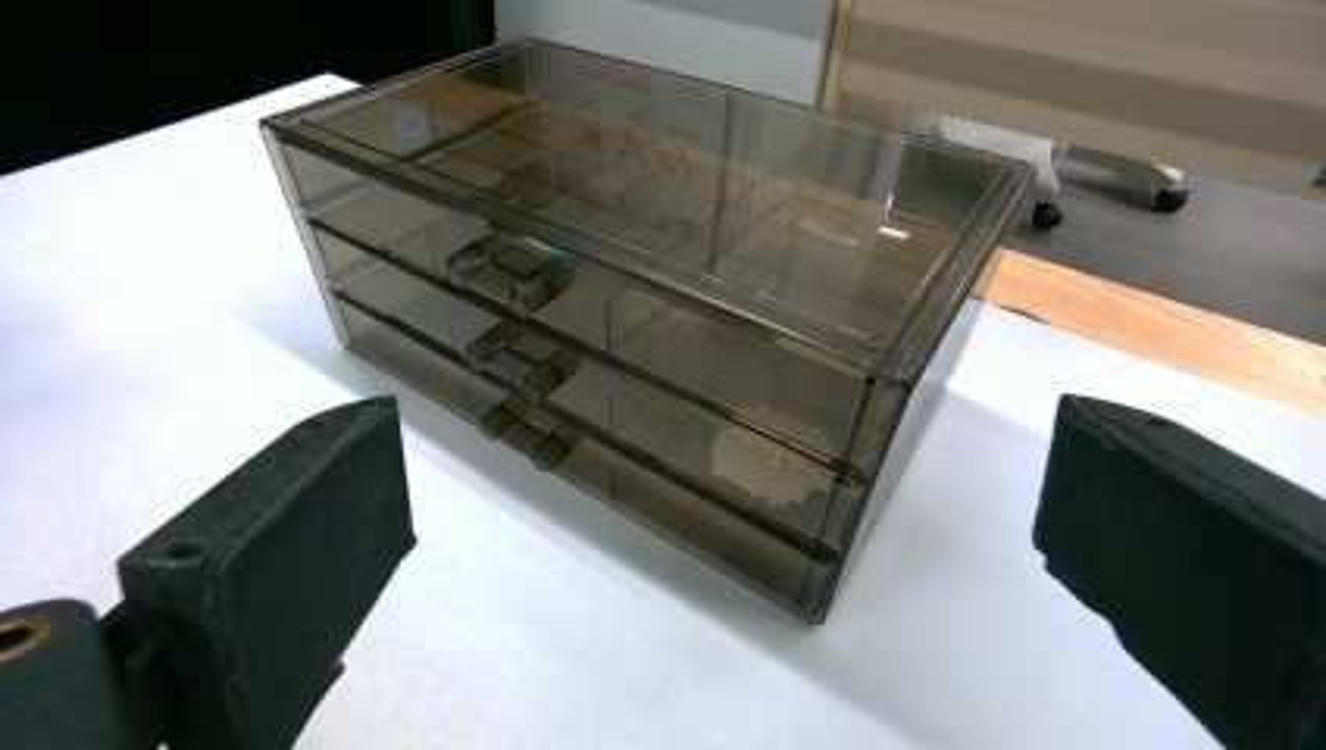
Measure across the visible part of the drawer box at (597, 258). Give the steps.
Physical size ≈ 16.2 cm
Opposite edges: (512, 449), (679, 79)
Size in the image = sqrt((679 - 512)^2 + (449 - 79)^2) = 406 px
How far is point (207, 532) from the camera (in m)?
0.061
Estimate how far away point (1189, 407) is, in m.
0.285
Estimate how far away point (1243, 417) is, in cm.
28.2
